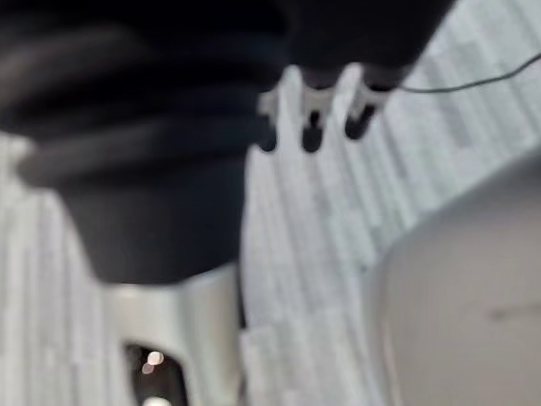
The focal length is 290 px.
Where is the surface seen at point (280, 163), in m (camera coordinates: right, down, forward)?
(0.025, -0.096, 0.709)

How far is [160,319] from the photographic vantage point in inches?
2.01

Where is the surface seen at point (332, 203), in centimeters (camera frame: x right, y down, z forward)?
(13.6, 0.2, 63.7)

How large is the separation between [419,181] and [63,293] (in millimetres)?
890

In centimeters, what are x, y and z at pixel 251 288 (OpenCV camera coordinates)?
(-4.2, 19.0, 63.7)

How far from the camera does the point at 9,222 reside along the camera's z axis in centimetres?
83.5

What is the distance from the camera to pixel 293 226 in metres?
0.65

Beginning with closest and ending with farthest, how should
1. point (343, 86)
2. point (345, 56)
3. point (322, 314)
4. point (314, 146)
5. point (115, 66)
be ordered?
point (115, 66) < point (345, 56) < point (314, 146) < point (322, 314) < point (343, 86)

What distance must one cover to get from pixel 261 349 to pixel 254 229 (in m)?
0.26

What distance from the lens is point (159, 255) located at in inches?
1.92

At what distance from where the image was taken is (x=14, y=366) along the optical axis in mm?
725

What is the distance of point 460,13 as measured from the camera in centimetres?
68.4

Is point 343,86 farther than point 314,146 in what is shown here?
Yes

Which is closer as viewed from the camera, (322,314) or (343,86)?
(322,314)

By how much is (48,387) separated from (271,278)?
622 millimetres

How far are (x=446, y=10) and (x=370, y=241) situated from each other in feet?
1.82

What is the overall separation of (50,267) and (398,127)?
94.1cm

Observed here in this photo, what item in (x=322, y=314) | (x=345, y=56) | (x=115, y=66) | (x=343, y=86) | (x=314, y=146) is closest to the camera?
(x=115, y=66)

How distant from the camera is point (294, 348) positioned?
568 mm

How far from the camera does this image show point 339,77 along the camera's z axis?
0.11m

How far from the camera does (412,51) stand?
7.6cm

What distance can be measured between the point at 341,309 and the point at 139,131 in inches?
22.98
